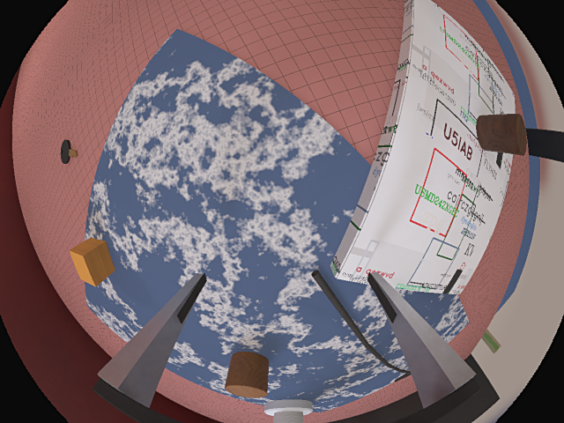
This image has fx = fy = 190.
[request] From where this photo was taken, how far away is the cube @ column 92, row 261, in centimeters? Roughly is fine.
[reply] 10 cm
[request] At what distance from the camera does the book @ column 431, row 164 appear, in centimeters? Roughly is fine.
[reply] 8 cm
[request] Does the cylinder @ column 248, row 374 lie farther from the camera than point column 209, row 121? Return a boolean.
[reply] true
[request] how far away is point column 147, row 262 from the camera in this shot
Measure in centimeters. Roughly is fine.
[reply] 12 cm
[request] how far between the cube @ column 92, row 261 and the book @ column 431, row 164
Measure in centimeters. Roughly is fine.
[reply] 26 cm
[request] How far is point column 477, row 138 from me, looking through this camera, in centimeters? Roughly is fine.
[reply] 8 cm
